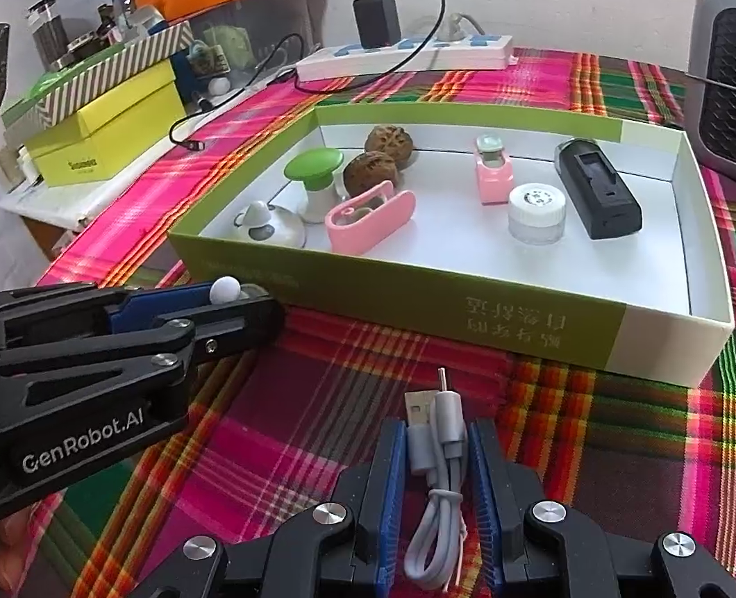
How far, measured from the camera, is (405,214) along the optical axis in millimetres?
210

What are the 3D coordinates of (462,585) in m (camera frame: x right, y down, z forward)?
(0.024, 0.080, 0.098)

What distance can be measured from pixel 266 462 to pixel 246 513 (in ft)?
0.07

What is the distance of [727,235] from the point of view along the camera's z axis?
0.532ft

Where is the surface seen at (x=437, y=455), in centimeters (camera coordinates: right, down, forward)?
(1.9, 4.3, 11.2)

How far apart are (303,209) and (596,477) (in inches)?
7.88

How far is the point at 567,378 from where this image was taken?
13.4 centimetres

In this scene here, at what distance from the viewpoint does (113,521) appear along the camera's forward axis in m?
0.13

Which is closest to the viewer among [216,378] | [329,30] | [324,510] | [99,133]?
[324,510]

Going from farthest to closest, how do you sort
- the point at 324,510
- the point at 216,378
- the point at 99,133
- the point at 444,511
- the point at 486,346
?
the point at 99,133 → the point at 216,378 → the point at 486,346 → the point at 444,511 → the point at 324,510

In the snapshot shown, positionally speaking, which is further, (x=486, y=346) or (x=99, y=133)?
(x=99, y=133)

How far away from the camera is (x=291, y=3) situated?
538 millimetres

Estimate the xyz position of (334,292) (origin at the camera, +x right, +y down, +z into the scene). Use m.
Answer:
(-0.013, -0.002, 0.164)

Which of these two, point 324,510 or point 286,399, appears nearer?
point 324,510

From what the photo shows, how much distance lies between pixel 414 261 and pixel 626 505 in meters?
0.13

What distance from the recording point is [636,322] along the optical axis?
10.8 centimetres

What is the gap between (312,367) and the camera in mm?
165

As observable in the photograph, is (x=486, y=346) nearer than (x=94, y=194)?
Yes

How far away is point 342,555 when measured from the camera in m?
0.07

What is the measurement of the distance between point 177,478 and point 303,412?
0.06 meters

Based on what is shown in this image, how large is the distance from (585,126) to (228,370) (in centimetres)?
21.8

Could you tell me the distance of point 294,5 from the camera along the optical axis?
0.55 meters

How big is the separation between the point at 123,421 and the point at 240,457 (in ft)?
0.23
